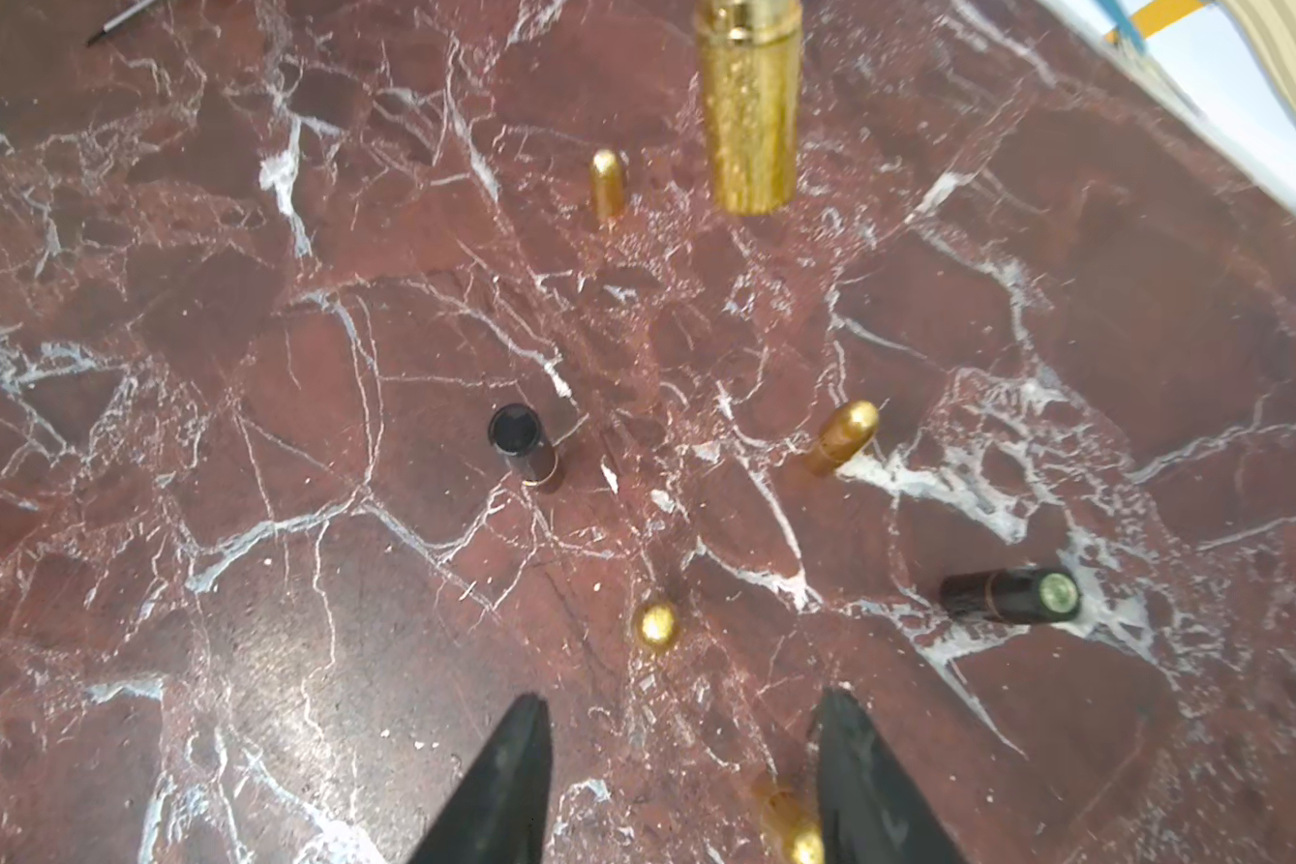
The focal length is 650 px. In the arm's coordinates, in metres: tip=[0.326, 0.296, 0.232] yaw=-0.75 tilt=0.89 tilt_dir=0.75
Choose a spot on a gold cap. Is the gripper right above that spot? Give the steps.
Gold cap: at (794, 829)
Where the gripper would land: (639, 690)
Offset right in the image ≈ 0.051 m
Offset up in the image ≈ -0.037 m
Image right, in the arm's axes = (cos(yaw), sin(yaw)) = (cos(-0.75), sin(-0.75)) = (0.732, -0.682)
Image up, in the arm's axes = (-sin(yaw), cos(yaw)) = (0.682, 0.732)
Move = offset right × image right + offset up × image up = 0.051 × (0.732, -0.682) + (-0.037) × (0.682, 0.732) = (0.012, -0.062) m
Target = tip + move = (0.326, 0.296) + (0.012, -0.062) = (0.338, 0.234) m
Length of the move = √(0.012² + (-0.062)²) = 0.063 m
Lined up (within 0.02 m)? 0.063 ≥ 0.02, so no
